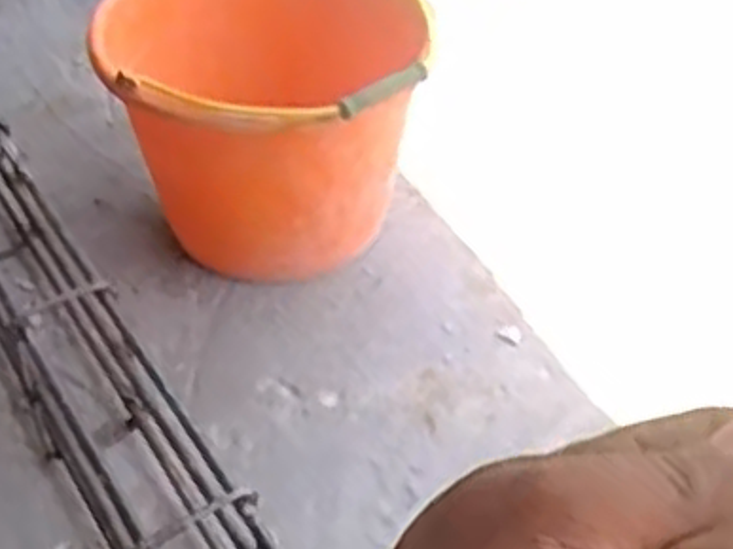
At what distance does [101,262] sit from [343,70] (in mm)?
310

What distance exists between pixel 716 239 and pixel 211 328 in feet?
2.704

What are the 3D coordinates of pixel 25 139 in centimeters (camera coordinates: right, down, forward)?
(-37.7, -15.0, 124.1)

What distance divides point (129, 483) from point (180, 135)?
28.3 cm

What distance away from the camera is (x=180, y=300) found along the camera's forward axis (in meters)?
1.034

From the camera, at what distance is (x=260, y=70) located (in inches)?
43.82

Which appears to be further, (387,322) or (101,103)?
(101,103)

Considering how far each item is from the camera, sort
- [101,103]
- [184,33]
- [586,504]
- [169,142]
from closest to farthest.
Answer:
[586,504], [169,142], [184,33], [101,103]

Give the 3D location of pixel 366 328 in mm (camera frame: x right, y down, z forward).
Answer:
(0, 48, 1016)

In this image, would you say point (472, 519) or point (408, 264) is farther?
point (408, 264)

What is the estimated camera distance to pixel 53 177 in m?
1.217

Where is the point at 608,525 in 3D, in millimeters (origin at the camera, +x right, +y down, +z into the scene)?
(46, 48, 223)

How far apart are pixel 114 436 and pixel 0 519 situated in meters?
0.106

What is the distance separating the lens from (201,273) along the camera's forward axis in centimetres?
105.4

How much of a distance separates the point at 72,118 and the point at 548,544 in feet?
3.753

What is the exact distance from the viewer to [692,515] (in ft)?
0.762

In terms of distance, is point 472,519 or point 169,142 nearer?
point 472,519

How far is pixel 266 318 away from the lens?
3.330 ft

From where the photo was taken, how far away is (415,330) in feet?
3.327

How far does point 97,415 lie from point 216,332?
0.444ft

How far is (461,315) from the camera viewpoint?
101.9 cm

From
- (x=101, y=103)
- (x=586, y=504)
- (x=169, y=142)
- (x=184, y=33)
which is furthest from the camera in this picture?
(x=101, y=103)

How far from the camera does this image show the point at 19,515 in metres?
0.870
